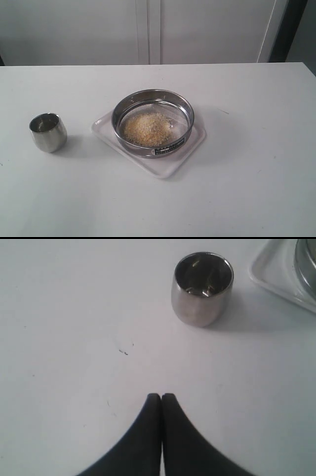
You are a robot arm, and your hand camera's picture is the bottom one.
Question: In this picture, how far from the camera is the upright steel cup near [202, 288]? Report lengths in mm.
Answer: 329 millimeters

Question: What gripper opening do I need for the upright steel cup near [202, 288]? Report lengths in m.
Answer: 0.067 meters

